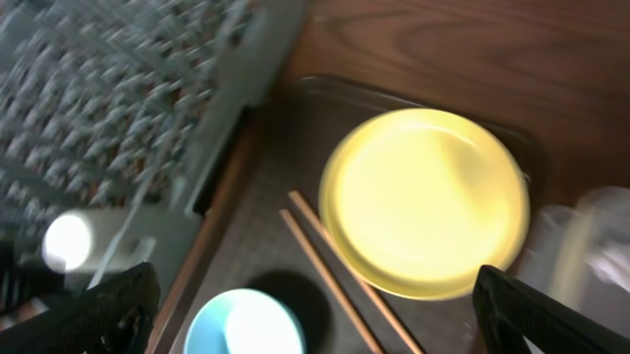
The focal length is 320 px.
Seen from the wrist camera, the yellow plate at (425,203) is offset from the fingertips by 11 cm right.
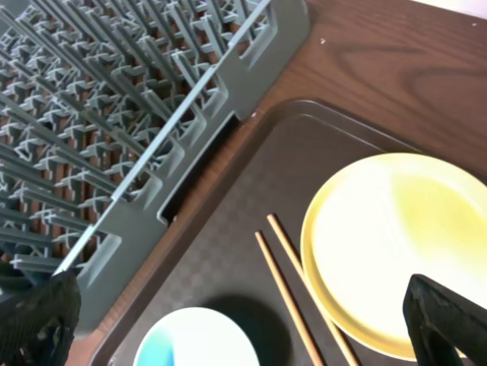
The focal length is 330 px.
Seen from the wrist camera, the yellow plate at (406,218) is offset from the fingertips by 17 cm right.
